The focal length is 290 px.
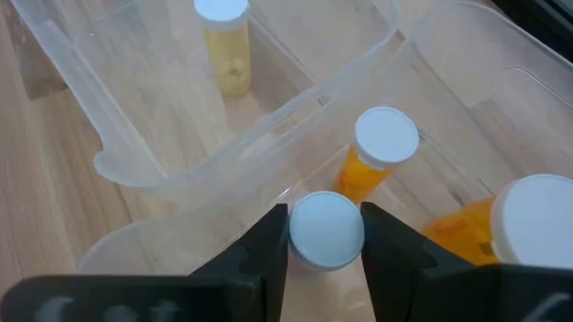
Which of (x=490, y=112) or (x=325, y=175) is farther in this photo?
(x=490, y=112)

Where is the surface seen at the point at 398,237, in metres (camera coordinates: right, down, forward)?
(0.028, 0.019, 0.074)

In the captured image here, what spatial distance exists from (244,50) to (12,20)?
20.3 centimetres

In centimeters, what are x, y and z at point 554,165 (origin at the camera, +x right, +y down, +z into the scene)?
(17.9, 0.3, 19.5)

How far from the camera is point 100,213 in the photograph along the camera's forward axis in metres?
0.17

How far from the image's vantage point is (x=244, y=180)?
181 mm

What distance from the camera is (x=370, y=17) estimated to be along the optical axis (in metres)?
0.24

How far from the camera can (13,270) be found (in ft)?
0.51

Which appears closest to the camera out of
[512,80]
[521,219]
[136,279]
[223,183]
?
[136,279]

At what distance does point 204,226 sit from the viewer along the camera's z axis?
169 millimetres

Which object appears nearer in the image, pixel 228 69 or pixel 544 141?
pixel 228 69

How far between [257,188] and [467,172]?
0.447 ft

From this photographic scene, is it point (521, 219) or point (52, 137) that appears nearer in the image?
point (521, 219)

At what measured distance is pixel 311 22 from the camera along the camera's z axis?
0.24 m

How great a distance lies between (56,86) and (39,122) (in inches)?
1.16

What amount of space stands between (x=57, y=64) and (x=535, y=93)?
35.4 centimetres

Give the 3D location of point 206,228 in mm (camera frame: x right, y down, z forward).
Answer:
(-46, 39, 169)

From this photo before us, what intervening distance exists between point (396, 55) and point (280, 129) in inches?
4.45

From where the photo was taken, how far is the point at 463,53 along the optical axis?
9.10 inches

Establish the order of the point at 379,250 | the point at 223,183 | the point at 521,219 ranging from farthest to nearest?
the point at 223,183 → the point at 521,219 → the point at 379,250

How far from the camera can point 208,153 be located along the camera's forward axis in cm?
18.8

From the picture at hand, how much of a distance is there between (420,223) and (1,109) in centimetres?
28.1

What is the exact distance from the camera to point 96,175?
17.9cm
